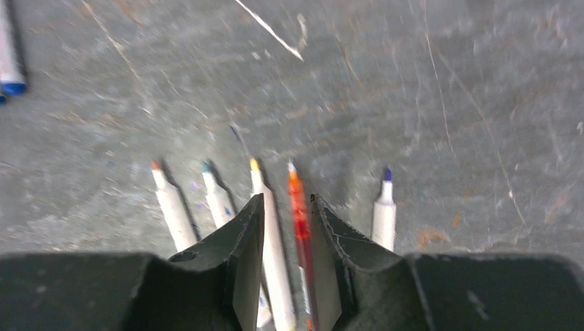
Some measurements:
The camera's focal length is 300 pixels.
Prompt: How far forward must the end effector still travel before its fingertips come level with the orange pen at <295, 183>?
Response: 2.7 cm.

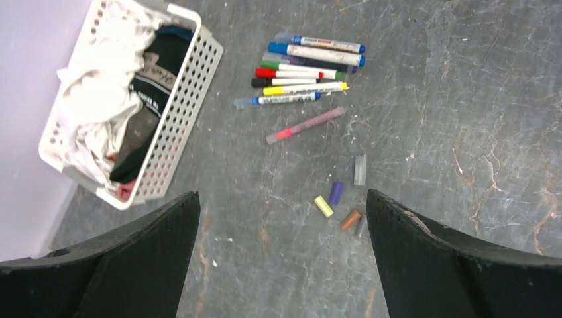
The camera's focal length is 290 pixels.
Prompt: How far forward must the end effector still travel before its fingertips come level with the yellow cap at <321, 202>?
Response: 12.6 cm.

